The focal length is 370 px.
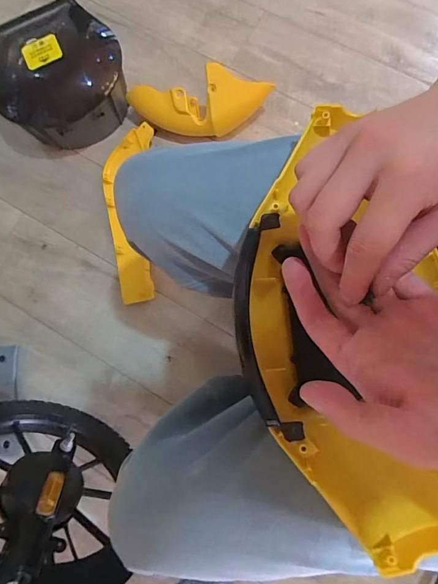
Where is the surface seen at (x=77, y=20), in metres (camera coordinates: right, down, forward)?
(-0.316, -0.606, 0.811)

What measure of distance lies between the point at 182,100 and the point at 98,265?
1.379 ft

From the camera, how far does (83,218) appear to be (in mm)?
896

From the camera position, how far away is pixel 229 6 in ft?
3.207

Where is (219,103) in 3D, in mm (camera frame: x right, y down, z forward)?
(0, -423, 818)

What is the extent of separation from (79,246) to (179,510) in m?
0.704

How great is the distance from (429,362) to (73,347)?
79.0 centimetres

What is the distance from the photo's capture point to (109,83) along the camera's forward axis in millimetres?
857

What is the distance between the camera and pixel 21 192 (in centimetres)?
90.4

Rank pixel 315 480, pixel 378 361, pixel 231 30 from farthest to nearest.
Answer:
pixel 231 30 → pixel 315 480 → pixel 378 361

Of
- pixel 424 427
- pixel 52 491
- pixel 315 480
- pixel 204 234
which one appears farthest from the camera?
pixel 52 491

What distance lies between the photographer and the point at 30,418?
0.725 metres

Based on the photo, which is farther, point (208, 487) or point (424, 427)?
point (208, 487)

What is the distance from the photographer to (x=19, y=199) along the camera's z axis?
0.901 metres

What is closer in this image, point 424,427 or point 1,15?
point 424,427

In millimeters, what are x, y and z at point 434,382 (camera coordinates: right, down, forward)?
(109, 46, 188)

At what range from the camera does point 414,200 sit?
0.180 m

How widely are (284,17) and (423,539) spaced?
1142 mm

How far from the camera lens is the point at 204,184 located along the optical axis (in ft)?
1.199

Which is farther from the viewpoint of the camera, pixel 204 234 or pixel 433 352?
pixel 204 234

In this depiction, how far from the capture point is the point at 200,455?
337mm

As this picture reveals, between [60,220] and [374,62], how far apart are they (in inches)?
35.24

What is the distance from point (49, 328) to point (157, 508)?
64.6 cm
